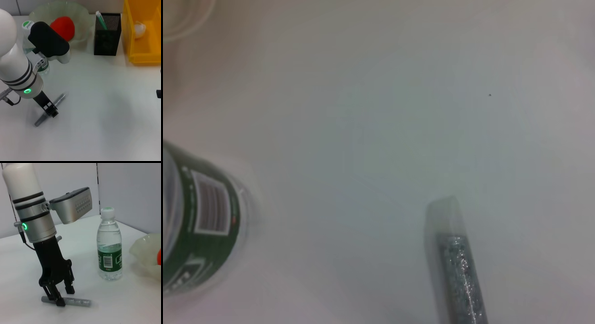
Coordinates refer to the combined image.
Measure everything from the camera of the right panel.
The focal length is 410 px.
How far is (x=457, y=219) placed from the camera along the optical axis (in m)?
0.207

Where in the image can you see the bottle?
(195, 226)

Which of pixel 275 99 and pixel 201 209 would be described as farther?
pixel 275 99

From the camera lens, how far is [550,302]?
0.199 meters

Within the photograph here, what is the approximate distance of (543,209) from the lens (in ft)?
0.681

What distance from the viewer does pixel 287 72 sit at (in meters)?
0.224

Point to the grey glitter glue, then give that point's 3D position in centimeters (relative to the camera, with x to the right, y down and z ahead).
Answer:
[458, 268], at (4.0, 5.0, 19.7)

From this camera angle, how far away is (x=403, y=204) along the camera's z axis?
20.9cm

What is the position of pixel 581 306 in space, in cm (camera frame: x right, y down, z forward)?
(9.9, 6.8, 19.8)

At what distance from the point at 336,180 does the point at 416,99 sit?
6.0 cm

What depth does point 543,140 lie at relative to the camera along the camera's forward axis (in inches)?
8.44

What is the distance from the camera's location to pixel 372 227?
0.207 m

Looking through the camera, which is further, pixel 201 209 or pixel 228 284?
pixel 228 284

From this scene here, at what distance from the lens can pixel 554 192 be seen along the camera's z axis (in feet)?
0.686

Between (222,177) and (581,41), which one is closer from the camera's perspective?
(222,177)

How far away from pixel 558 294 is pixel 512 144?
0.076 m

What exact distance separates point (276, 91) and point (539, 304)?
0.171 meters

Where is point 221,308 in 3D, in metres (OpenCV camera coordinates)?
(-0.074, 0.070, 0.200)

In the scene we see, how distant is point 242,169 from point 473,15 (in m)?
0.150
